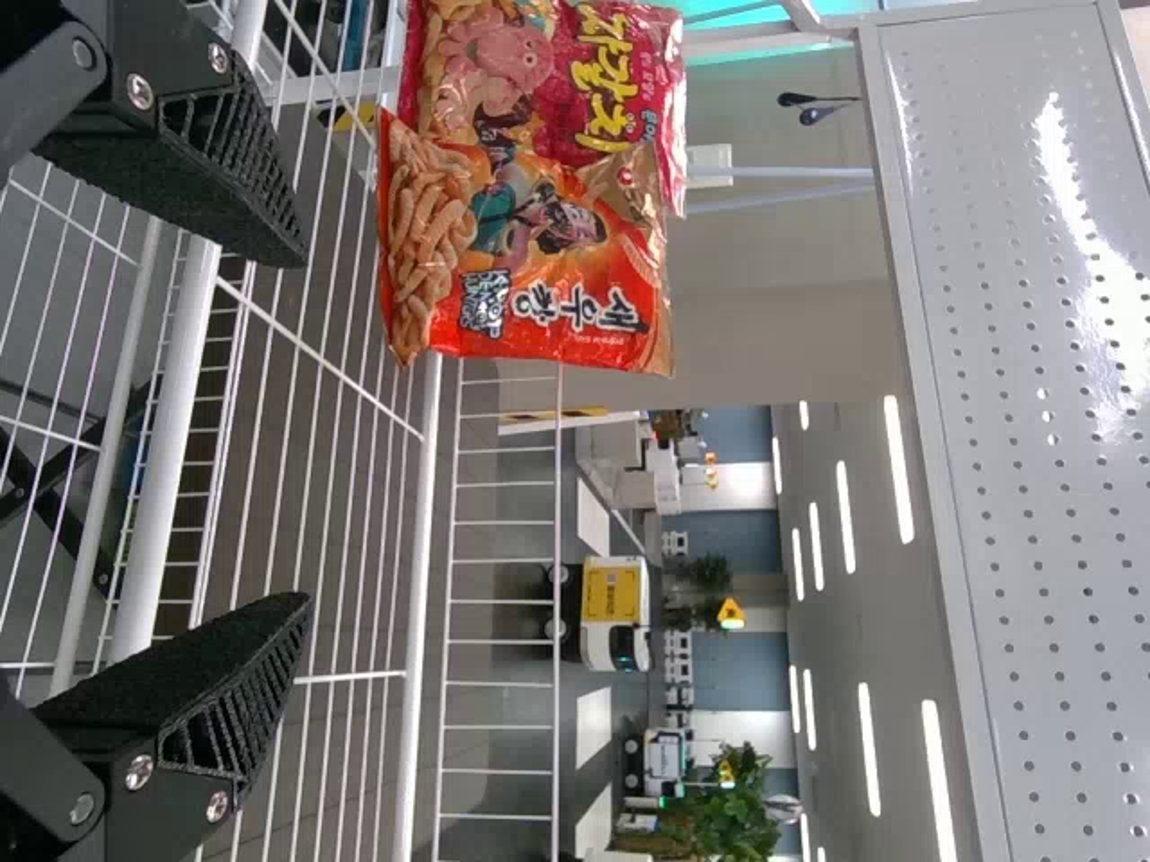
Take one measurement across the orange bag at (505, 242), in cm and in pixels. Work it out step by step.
Actual span ≈ 19.4 cm
Edge pixels: (382, 237), (663, 249)
Span in the image = √((663 - 382)² + (249 - 237)²) = 281 px
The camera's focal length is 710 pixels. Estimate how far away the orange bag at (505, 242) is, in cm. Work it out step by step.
Depth = focal length × actual span / span in the image = 710 × 19.4 / 281 = 49.0 cm
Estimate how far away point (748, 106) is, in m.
1.793
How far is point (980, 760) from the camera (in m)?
0.402
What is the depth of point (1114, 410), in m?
0.452
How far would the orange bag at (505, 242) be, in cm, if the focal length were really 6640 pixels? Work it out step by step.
Depth = focal length × actual span / span in the image = 6640 × 19.4 / 281 = 458.4 cm
